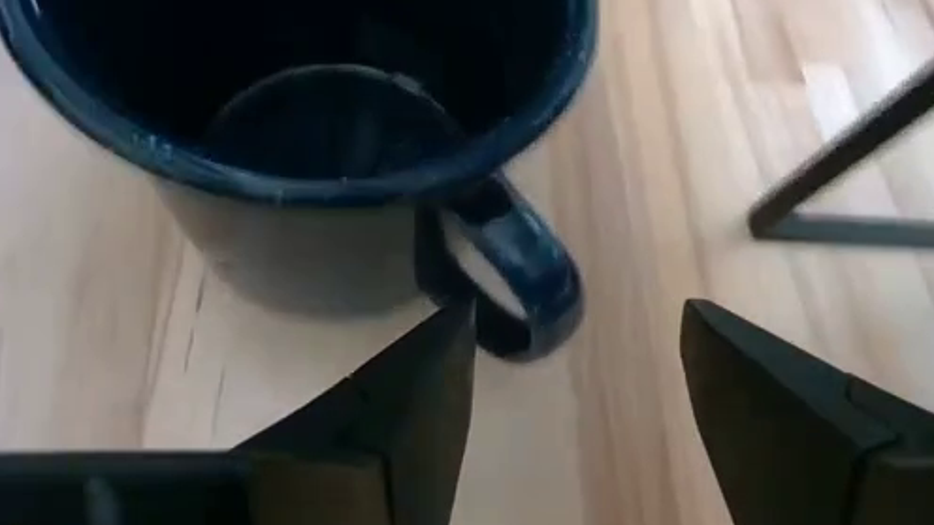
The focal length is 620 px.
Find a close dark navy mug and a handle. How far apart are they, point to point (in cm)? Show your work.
Close dark navy mug: pixel (311, 36), depth ≈ 18.6 cm
Handle: pixel (511, 236), depth ≈ 11.6 cm
Difference in the image plane ≈ 8.6 cm
Depth difference = 18.6 - 11.6 = 7.0 cm
Distance = √(difference in the image plane² + depth difference²) = √(8.6² + 7.0²) = 11.1 cm
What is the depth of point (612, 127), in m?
0.22
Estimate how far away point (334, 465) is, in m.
0.05
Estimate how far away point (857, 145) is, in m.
0.17
